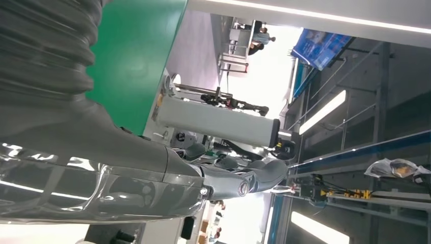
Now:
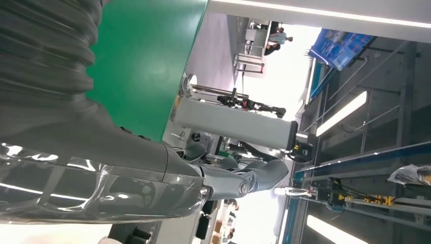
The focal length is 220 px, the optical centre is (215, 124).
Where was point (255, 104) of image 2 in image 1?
[238, 103]
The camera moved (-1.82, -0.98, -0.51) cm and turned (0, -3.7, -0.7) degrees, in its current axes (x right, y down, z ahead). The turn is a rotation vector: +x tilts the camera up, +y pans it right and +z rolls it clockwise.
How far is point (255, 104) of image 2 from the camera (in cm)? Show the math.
Match in image 1: (238, 103)
Lens distortion: small
Corrected for the turn = (238, 103) rotated by (0, 3.7, 0.7) degrees = (253, 103)
Disparity in x = 253 - 255 = -2 px, too small to triangulate
Estimated depth ~ 202.3 cm
